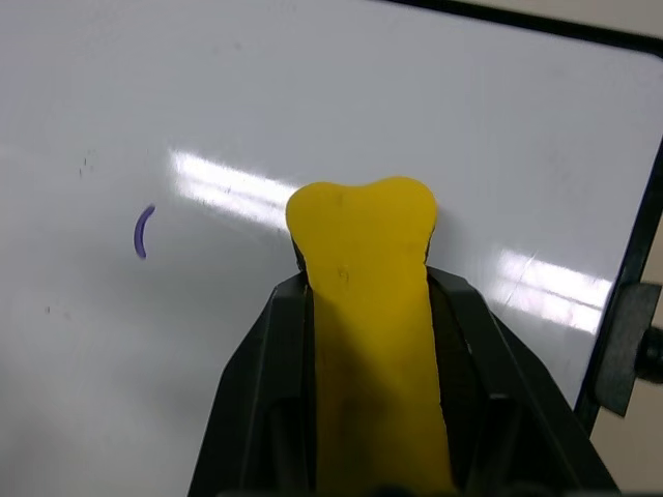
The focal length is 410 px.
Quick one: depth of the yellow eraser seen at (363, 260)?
~8.9 centimeters
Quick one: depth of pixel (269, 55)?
~13.0 centimeters
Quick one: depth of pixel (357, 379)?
~8.2 centimeters
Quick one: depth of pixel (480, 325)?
~7.3 centimeters
